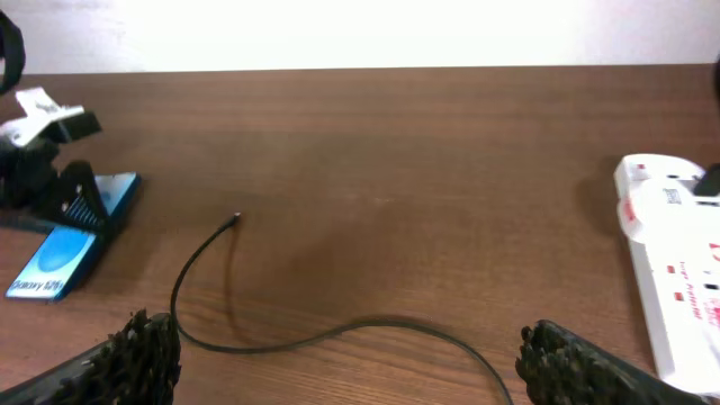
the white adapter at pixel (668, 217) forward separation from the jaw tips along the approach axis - 17.4 centimetres
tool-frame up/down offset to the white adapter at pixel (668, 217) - Down 5.4 centimetres
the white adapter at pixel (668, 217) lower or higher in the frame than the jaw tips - Higher
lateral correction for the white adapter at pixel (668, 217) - Right
